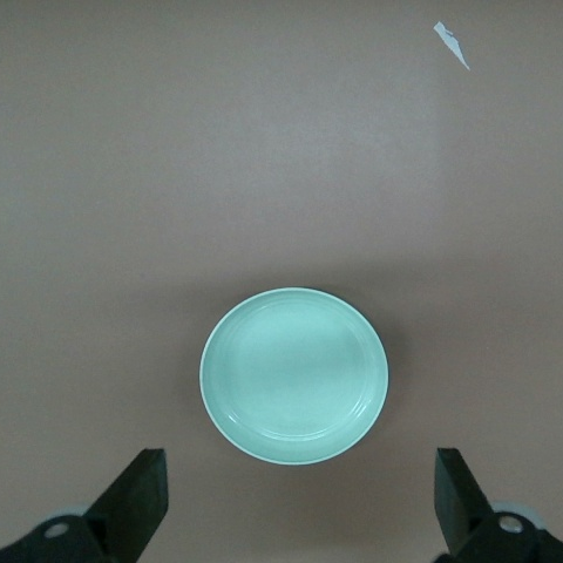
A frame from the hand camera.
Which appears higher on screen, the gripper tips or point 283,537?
The gripper tips
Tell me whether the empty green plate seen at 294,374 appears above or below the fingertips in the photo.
Above
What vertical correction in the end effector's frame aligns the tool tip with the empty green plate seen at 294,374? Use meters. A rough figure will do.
Down 0.06 m
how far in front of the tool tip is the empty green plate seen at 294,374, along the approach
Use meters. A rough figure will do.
Around 0.33 m
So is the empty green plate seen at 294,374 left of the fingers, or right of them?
Left
